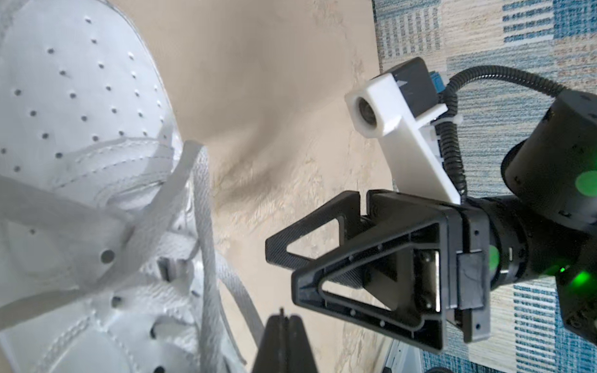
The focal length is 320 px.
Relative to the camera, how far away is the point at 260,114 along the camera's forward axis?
27.8 cm

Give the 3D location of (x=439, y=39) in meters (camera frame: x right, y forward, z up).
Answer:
(0.244, 0.546, 0.240)

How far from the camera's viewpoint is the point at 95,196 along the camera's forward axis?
0.102 m

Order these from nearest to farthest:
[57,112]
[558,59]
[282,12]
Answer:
[57,112], [282,12], [558,59]

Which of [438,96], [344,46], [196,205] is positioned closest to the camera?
[196,205]

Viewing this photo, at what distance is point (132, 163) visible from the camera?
112 millimetres

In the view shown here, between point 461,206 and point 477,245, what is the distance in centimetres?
2.1

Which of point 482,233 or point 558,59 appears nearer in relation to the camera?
point 482,233

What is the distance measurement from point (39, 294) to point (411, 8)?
0.621m

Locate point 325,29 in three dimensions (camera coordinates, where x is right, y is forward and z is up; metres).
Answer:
(0.032, 0.378, 0.181)

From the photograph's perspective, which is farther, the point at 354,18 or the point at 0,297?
the point at 354,18

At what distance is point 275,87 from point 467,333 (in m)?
0.225

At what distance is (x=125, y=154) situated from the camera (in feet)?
0.363

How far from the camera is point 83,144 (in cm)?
10.2

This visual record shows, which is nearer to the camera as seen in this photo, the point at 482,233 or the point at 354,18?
the point at 482,233

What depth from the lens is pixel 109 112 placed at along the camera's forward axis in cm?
11.0

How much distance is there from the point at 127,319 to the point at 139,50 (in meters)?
0.094

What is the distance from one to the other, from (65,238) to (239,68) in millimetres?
191

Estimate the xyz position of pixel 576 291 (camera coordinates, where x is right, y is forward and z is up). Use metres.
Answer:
(0.177, 0.220, -0.061)

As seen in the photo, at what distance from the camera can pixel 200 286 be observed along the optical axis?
0.119m

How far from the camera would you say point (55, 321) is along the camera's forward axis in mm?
99

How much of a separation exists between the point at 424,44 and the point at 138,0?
51.7 centimetres

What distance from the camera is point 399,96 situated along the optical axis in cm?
18.7
